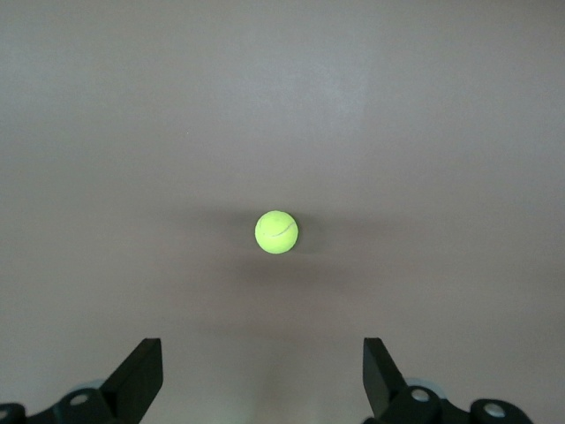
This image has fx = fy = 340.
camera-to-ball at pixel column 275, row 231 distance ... 50 cm
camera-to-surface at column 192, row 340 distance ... 61 cm
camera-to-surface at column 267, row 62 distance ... 50 cm
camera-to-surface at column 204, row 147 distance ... 53 cm
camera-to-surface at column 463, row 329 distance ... 58 cm
